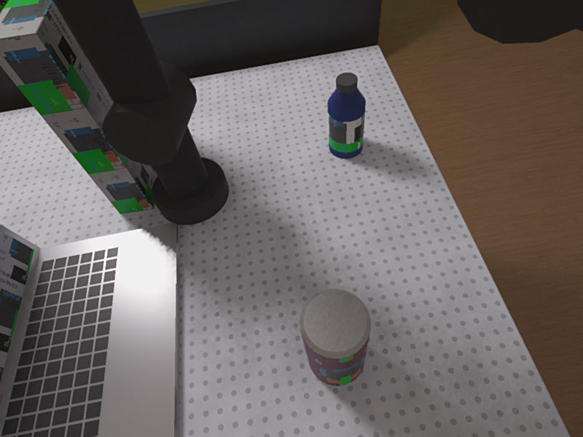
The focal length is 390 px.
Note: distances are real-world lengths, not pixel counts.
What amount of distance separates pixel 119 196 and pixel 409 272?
1.411ft

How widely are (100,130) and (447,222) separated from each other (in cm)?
47.1

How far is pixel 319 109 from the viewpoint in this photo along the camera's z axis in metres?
0.709

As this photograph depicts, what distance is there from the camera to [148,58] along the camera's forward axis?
16.14 inches

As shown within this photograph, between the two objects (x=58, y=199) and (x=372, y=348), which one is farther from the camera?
(x=58, y=199)

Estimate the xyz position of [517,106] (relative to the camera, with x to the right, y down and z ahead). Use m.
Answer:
(1.102, -0.546, 1.906)

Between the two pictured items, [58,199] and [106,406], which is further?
[58,199]

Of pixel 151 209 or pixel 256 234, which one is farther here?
pixel 151 209

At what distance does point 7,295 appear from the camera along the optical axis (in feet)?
1.657

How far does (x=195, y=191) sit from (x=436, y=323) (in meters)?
0.368

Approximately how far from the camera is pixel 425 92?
2.032m

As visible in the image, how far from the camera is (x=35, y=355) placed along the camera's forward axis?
48.5 centimetres

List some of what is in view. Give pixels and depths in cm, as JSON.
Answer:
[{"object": "can", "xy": [335, 335], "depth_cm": 35.1}, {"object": "bottle", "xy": [346, 117], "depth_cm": 56.3}, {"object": "laptop", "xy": [90, 336], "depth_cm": 49.2}]

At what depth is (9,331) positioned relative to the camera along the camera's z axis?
1.619 feet

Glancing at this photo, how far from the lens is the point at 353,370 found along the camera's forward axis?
396mm

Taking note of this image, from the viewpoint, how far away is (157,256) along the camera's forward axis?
55.0 cm

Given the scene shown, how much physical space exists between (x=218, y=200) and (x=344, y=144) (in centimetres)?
21.2

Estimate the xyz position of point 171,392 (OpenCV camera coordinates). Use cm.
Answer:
(-13.6, 19.8, 44.4)
